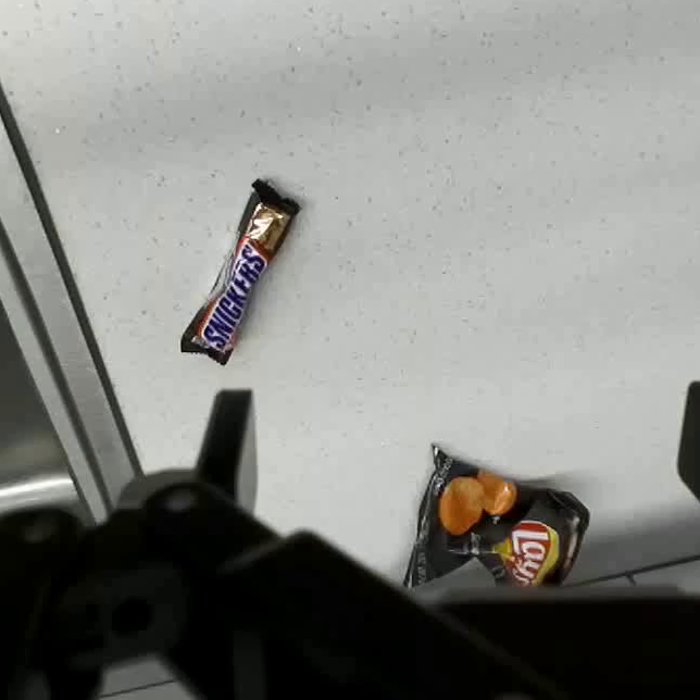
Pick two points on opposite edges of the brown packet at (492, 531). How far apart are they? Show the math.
Real size ≈ 13.5 cm
Opposite edges: (419, 515), (578, 550)
Size in pixels = √((578 - 419)² + (550 - 515)²) = 163 px
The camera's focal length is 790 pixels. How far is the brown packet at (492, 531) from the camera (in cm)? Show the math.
Distance from the camera = focal length × real size / size in pixels = 790 × 13.5 / 163 = 65.4 cm
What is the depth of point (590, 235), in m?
0.561
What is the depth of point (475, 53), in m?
0.487
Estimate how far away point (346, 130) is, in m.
0.499
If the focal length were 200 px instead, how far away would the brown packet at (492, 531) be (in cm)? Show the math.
Distance from the camera = focal length × real size / size in pixels = 200 × 13.5 / 163 = 16.6 cm
